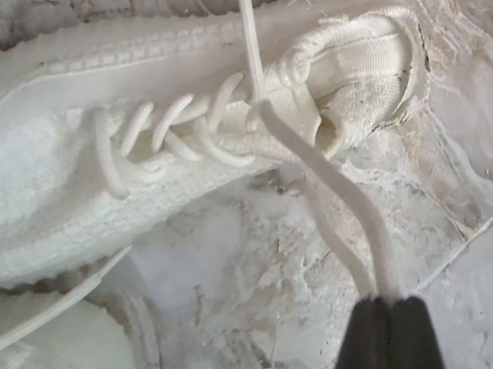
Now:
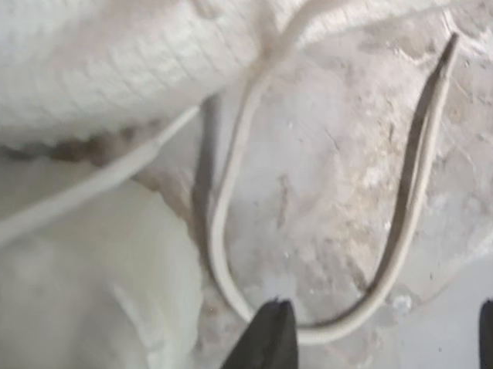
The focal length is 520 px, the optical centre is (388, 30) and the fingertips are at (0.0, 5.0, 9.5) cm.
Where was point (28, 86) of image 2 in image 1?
[15, 251]
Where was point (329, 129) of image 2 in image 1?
[229, 249]
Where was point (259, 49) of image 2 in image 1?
[159, 208]
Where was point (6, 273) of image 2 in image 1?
[1, 365]
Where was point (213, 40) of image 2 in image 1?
[127, 208]
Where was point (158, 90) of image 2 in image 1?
[96, 242]
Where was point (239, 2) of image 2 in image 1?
[139, 186]
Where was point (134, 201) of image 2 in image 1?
[86, 314]
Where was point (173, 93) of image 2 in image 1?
[107, 242]
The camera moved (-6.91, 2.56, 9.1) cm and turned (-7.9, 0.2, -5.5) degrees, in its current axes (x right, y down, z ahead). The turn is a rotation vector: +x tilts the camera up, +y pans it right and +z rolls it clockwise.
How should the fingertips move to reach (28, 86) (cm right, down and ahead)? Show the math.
Match in image 1: (15, 251)
Lens distortion: small, but non-square pixels can throw off triangulation
Depth: about 11.9 cm
Right of the camera = (x - centre x) * depth / focal length = (28 - 388) * 11.9 / 520 = -8.2 cm
Down from the camera = (y - centre y) * depth / focal length = (86 - 30) * 11.9 / 520 = 1.3 cm
From the fingertips = (right, down, depth) - fingertips = (-8.2, 1.3, 11.9) - (0.0, 5.0, 9.5) = (-8.2, -3.7, 2.4) cm
Between the fingers? no
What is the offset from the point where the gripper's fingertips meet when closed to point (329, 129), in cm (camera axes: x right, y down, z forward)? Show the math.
Match in image 1: (229, 249)
Lens distortion: small
Without the rotation = (229, 249) rotated by (7.9, -0.2, 5.5) degrees = (218, 154)
Disparity in x = 218 - 329 = -111 px
Pixels from centre = 218 - 388 = -170 px
Depth = (focal length * move right - pixels from centre * move ahead) / disparity = (520 * (-6.91) - (-170) * 9.1) / (-111) = (-3593.2 - (-1547)) / (-111) = -2046.2 / (-111) = 18.4 cm
Right of the camera: about -2.1 cm
Down from the camera: about 3.3 cm
From the fingertips = (right, down, depth) - fingertips = (-2.1, 3.3, 18.4) - (0.0, 5.0, 9.5) = (-2.1, -1.7, 8.9) cm
Between the fingers? no
